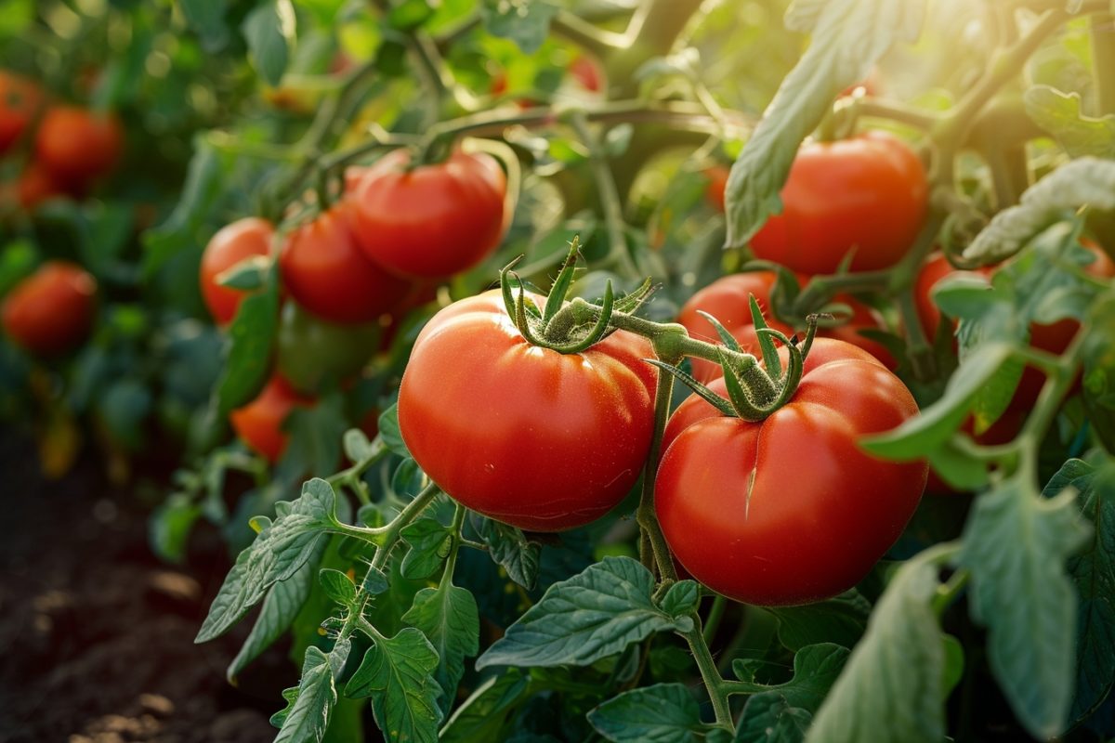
The green calyx at (x=563, y=314) sits 0.512 meters from the camera.
Seen from the camera, pixel (x=268, y=413) lies at a depth of 0.840 meters.
Comparing how far the small green leaflet at (x=585, y=619) and the tomato cluster at (x=356, y=272) are from the camera, the nearer is the small green leaflet.
From the look of it, the tomato at (x=793, y=486) is 0.487 meters from the camera.
Pixel (x=830, y=80) has a depth from the camera of 0.527 meters.
Checking pixel (x=760, y=489) against the green tomato at (x=321, y=349), the farther from the camera turns out to be the green tomato at (x=321, y=349).
The camera is separated from pixel (x=83, y=567) by 1.062 meters.
